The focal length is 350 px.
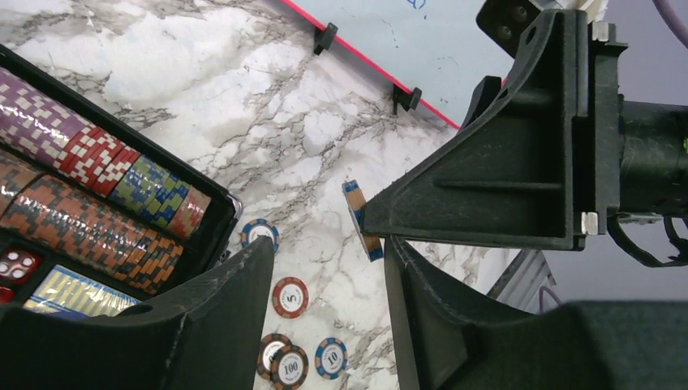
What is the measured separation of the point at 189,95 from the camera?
331 mm

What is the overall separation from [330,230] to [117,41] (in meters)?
0.268

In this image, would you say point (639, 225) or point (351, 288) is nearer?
point (351, 288)

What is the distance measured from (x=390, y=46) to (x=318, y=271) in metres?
0.311

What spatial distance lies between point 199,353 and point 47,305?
207 millimetres

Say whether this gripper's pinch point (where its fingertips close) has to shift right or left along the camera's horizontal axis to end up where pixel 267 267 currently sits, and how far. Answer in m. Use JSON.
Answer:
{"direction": "left", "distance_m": 0.023}

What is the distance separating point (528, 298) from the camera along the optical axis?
665 millimetres

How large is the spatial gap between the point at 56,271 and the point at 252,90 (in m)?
0.243

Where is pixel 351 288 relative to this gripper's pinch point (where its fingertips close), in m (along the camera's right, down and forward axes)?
(0.012, 0.082, 0.251)

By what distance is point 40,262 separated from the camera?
0.216 metres

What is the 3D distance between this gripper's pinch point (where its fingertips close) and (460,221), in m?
0.056

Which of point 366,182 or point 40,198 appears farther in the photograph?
point 366,182

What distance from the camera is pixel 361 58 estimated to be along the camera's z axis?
47.0 cm

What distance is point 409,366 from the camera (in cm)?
9.6

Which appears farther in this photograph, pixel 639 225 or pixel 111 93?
pixel 639 225

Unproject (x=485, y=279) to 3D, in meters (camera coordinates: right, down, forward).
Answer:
(0.232, 0.135, 0.587)

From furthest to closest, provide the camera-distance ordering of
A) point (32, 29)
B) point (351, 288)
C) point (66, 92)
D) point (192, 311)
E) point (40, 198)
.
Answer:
point (351, 288) → point (32, 29) → point (66, 92) → point (40, 198) → point (192, 311)

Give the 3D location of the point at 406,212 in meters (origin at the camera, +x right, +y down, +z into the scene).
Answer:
(0.025, 0.006, 0.148)

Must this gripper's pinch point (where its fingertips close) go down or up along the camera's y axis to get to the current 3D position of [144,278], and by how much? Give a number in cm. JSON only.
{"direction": "down", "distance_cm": 3.4}

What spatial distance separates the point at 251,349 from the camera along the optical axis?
0.111 meters

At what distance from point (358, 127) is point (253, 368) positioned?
1.296 ft

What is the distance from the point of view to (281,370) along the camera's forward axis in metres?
0.318

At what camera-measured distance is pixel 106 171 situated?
0.232m

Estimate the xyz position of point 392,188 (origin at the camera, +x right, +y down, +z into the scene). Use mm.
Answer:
(19, -4, 150)

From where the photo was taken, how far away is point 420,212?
14.8cm

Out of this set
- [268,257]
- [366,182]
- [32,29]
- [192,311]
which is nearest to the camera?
[192,311]

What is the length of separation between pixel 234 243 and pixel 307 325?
0.110 m
